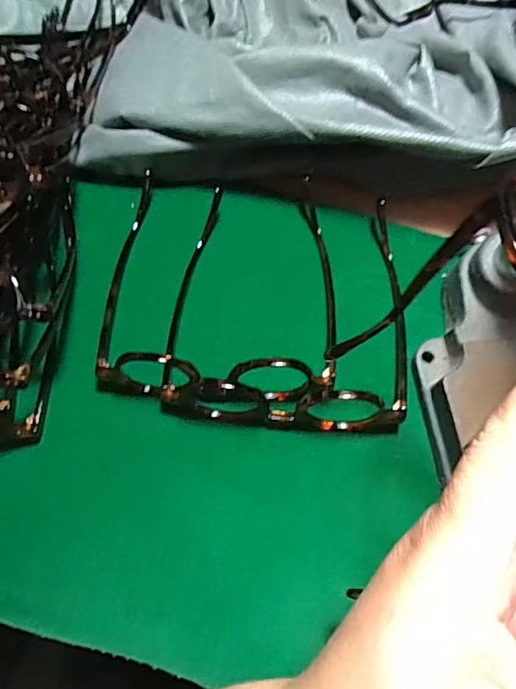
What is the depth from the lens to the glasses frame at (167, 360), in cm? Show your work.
Opposite edges: (149, 171), (122, 396)
Actual size across the view ≈ 13.9 cm
Size in the image = √((149 − 122)² + (396 − 171)²) = 227 px
Focal length ≈ 510 px
Depth = focal length × actual size / size in the image = 510 × 13.9 / 227 = 31.2 cm
